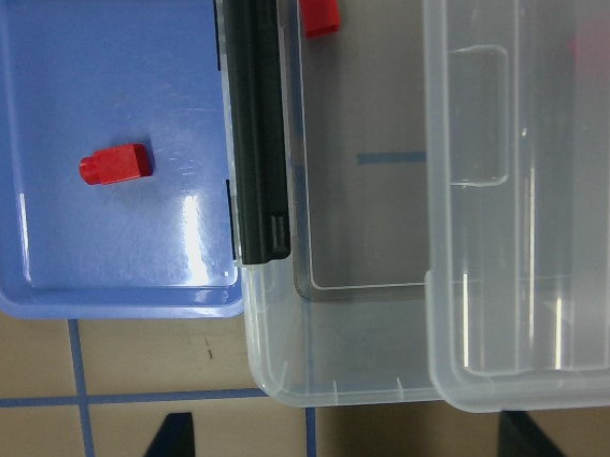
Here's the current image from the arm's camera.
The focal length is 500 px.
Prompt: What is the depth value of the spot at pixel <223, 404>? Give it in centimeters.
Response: Roughly 52.5 cm

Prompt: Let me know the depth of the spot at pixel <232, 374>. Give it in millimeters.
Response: Roughly 520 mm

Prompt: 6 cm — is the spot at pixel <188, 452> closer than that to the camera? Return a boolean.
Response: False

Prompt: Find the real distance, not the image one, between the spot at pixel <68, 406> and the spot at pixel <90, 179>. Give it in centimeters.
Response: Roughly 24.9 cm

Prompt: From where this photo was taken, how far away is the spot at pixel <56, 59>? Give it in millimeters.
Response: Roughly 472 mm

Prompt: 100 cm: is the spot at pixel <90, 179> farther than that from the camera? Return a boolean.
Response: False

